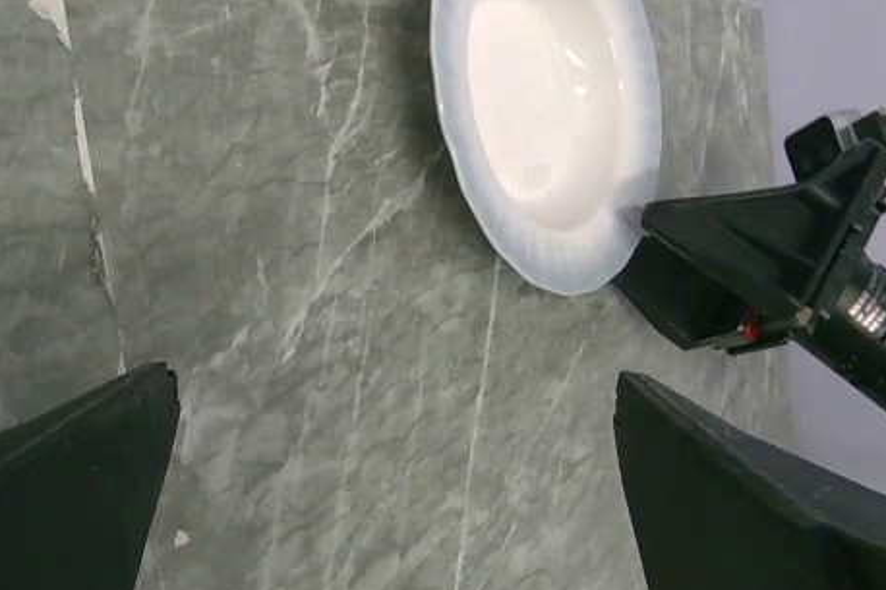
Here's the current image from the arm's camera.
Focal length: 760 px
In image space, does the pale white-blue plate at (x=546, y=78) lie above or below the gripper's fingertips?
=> above
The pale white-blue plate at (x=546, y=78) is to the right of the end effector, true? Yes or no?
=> yes
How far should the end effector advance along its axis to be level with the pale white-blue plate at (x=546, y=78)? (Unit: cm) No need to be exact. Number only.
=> 24
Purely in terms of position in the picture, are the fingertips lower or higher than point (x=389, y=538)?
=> higher
